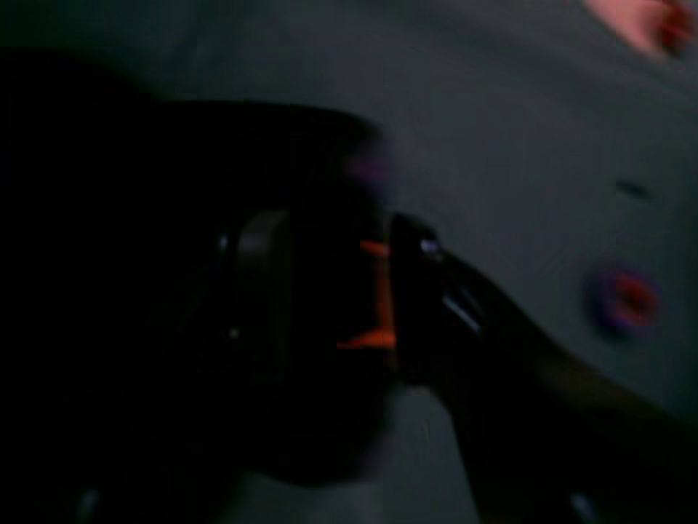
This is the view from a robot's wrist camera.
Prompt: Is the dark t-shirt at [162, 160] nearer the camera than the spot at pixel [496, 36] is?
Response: yes

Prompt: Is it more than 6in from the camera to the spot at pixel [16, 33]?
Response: yes

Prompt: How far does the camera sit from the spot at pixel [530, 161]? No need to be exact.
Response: I'd estimate 30cm.

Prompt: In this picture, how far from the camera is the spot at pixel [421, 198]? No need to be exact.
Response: Close to 27cm.

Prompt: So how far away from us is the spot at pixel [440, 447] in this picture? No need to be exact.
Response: It's about 25cm away.

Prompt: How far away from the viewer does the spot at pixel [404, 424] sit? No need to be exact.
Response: Roughly 23cm.

